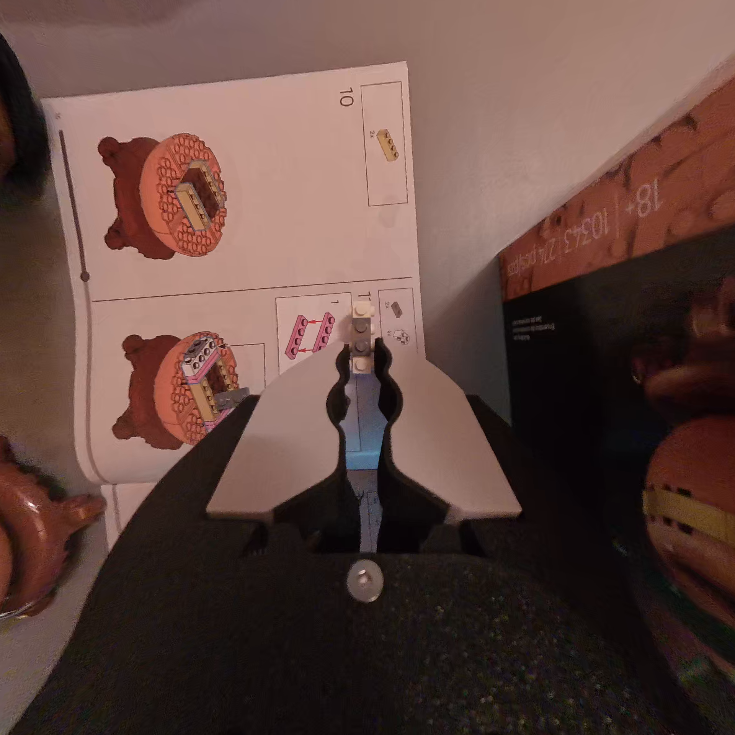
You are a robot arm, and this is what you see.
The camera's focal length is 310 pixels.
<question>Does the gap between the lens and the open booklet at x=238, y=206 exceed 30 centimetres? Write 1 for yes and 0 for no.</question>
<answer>0</answer>
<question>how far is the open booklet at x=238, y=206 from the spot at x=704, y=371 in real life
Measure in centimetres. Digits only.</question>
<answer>17.8</answer>
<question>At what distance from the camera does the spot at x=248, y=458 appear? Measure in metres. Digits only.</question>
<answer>0.074</answer>
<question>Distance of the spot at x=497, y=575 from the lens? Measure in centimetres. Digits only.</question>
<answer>5.0</answer>
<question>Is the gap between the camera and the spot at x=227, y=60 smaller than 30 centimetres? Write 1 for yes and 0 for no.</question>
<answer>1</answer>
